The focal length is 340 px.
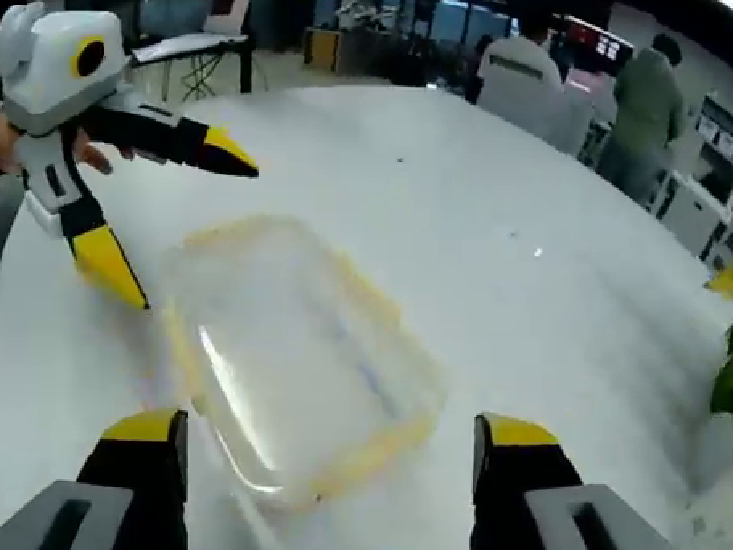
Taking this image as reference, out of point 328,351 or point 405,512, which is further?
point 328,351

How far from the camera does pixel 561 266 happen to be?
0.378 meters

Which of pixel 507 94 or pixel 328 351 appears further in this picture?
pixel 507 94

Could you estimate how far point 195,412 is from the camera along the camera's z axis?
0.615 feet

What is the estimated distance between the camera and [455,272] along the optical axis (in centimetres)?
33.3

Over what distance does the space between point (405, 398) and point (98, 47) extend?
11.74 inches

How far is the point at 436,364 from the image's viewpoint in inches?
9.86

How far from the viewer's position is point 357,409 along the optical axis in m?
0.214

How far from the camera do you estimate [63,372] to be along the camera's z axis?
174 mm

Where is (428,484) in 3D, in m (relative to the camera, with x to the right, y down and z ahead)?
(0.042, 0.129, 0.181)

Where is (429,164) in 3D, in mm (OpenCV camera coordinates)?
(106, -176, 524)

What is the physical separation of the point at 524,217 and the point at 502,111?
39.52 inches

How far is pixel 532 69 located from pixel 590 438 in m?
2.005

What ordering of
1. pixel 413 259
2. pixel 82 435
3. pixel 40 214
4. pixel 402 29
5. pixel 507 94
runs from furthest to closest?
1. pixel 402 29
2. pixel 507 94
3. pixel 413 259
4. pixel 82 435
5. pixel 40 214

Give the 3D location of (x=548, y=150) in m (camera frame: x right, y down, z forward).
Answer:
(0.501, -0.326, 0.779)

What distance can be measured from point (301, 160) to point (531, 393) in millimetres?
415

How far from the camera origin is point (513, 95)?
3.776 ft

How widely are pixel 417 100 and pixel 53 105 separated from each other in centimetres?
93.1

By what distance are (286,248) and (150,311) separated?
14.1 centimetres

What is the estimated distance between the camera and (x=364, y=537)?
0.151 metres

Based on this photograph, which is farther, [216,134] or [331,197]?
[331,197]

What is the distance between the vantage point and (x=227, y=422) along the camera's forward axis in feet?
0.618

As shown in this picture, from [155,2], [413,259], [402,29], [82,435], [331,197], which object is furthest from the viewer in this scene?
[402,29]
